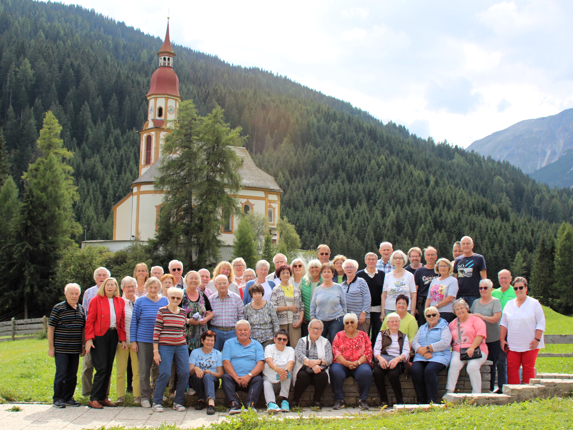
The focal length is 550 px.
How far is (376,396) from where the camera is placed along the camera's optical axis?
29.6ft

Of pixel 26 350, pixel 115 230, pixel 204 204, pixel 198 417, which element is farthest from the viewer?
pixel 115 230

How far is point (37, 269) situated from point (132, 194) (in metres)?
12.5

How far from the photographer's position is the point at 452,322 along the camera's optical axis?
917cm

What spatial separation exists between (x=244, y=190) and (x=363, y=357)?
138ft

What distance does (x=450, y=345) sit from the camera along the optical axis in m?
9.06

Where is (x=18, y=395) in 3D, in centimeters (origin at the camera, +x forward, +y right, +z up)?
(914, -444, -299)

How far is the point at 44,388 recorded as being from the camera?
33.5 ft

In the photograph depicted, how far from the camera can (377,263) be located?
1064 cm

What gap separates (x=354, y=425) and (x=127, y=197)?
48278 millimetres

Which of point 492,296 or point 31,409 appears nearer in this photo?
point 31,409

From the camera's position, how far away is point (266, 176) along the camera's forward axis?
54138 millimetres

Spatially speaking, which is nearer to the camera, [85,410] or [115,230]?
[85,410]

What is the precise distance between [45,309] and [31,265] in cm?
325

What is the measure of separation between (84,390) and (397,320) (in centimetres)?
529

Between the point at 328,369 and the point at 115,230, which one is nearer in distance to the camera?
the point at 328,369

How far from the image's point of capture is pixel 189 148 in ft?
122

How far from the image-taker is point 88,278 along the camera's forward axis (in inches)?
1400

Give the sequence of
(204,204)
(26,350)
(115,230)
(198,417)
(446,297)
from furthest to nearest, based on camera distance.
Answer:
(115,230) → (204,204) → (26,350) → (446,297) → (198,417)

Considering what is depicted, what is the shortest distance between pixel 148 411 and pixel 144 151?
49400 millimetres

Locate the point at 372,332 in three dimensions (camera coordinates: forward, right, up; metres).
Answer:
(10.48, 1.62, -2.22)

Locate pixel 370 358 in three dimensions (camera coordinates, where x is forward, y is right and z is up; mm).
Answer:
(9031, 1370, -2327)

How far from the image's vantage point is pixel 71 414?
26.4ft
